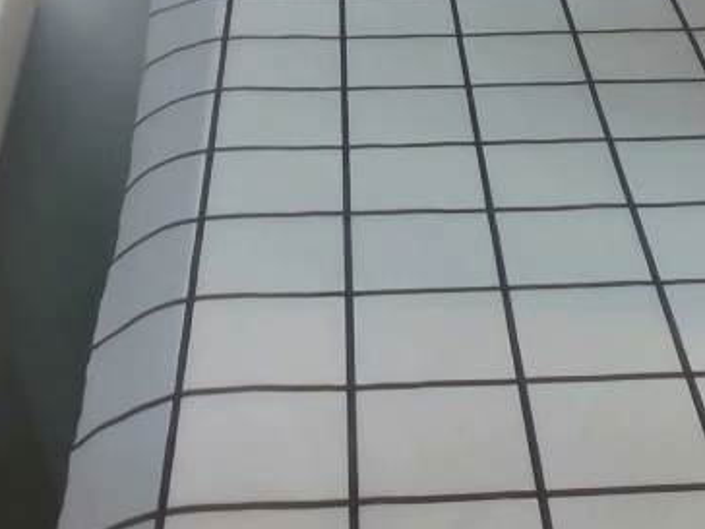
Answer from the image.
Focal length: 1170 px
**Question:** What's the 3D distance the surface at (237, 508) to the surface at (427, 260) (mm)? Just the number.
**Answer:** 113

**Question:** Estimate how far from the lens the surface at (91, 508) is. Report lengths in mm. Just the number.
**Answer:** 324

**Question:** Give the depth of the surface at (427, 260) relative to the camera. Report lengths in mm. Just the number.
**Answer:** 385

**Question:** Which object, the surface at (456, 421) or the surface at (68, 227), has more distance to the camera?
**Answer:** surface at (68, 227)

